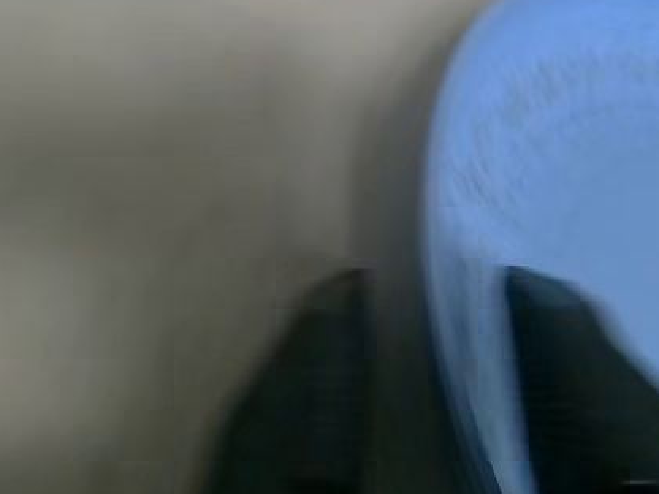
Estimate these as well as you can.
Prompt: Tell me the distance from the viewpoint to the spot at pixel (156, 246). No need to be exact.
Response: roughly 103 mm

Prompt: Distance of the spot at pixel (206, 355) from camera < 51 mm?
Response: no

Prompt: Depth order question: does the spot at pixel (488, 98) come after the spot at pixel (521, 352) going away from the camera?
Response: yes

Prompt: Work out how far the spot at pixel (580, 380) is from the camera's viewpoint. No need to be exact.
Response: roughly 70 mm

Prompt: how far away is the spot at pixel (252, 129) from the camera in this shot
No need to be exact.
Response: roughly 119 mm

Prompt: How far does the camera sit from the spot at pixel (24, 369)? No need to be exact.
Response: roughly 90 mm

